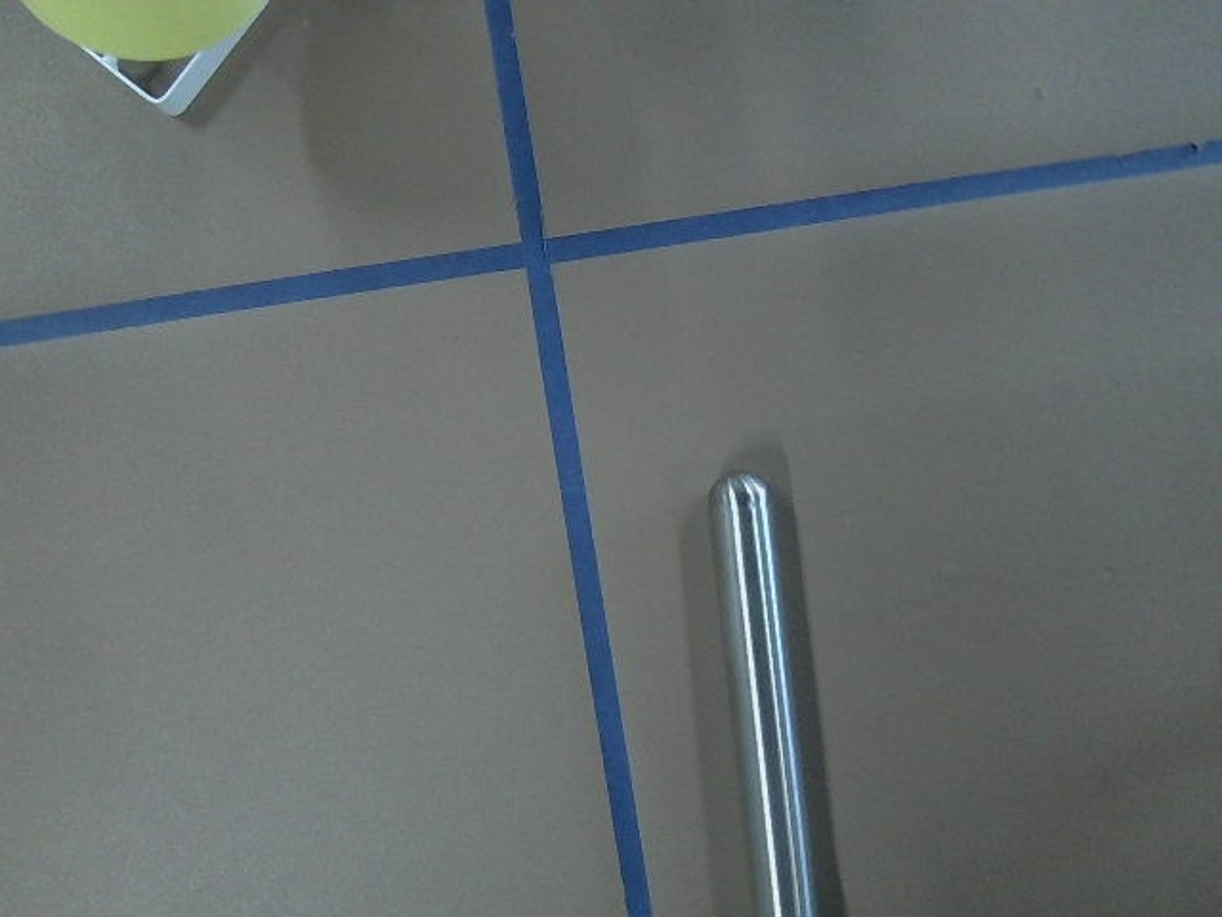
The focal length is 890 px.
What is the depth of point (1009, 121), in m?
0.348
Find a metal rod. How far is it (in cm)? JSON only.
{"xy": [739, 501], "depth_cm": 33.9}
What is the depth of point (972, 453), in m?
0.352
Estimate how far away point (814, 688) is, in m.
0.353
